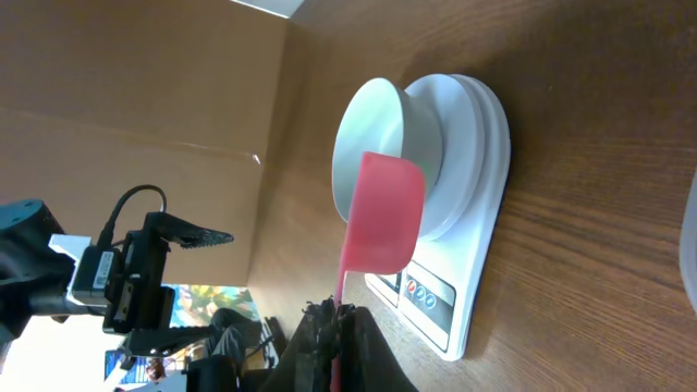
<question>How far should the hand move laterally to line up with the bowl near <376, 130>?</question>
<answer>right by 28 mm</answer>
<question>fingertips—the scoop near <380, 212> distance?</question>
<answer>approximately 37 mm</answer>
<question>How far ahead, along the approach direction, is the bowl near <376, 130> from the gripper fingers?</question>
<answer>approximately 262 mm</answer>
